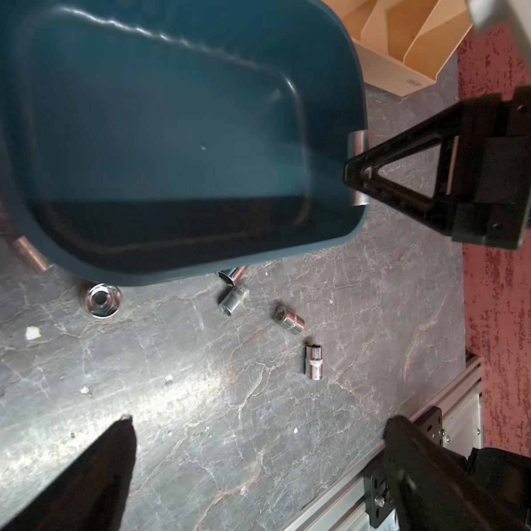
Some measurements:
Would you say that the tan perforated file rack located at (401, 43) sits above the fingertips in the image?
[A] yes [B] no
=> A
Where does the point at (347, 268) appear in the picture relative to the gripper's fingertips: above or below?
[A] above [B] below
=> A
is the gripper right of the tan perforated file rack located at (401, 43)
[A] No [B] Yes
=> A
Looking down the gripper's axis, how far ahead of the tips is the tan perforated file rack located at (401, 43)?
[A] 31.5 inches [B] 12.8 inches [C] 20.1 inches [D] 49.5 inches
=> B
